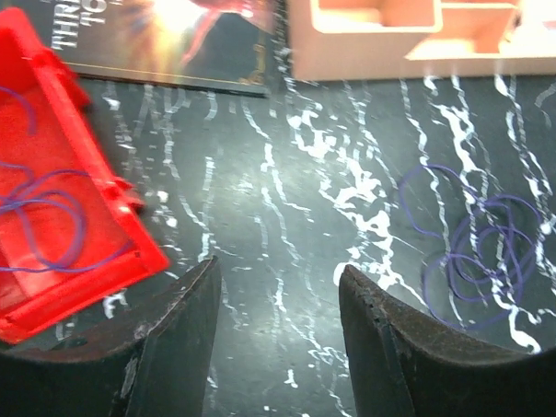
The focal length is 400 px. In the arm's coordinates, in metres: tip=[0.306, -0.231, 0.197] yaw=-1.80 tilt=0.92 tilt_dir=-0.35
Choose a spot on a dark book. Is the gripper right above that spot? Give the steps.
Dark book: at (193, 43)
Where the gripper would land: (245, 253)
Gap right in the image ≈ -0.043 m
Gap up in the image ≈ 0.168 m
Image right, in the arm's axes = (cos(yaw), sin(yaw)) = (cos(-1.80), sin(-1.80)) = (-0.227, -0.974)
Image up, in the arm's axes = (-sin(yaw), cos(yaw)) = (0.974, -0.227)
Move = gap right × image right + gap up × image up = -0.043 × (-0.227, -0.974) + 0.168 × (0.974, -0.227) = (0.173, 0.004) m
Target = tip + move = (0.306, -0.231) + (0.173, 0.004) = (0.479, -0.227) m
Length of the move = √(0.173² + 0.004²) = 0.173 m
Lined up (within 0.02 m)? 0.173 ≥ 0.02, so no
